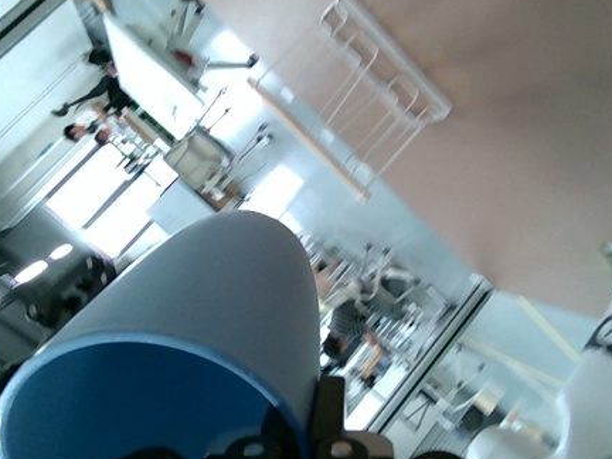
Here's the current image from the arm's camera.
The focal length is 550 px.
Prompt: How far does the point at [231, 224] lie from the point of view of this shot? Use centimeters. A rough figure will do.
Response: 19 centimeters

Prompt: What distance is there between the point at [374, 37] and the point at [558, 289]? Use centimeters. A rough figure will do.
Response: 65 centimeters

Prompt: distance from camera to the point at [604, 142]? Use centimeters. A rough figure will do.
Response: 59 centimeters

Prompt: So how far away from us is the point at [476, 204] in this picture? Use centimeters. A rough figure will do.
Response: 100 centimeters

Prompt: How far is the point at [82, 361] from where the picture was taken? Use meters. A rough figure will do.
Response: 0.16 meters

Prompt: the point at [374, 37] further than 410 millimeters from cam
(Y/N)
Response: Y

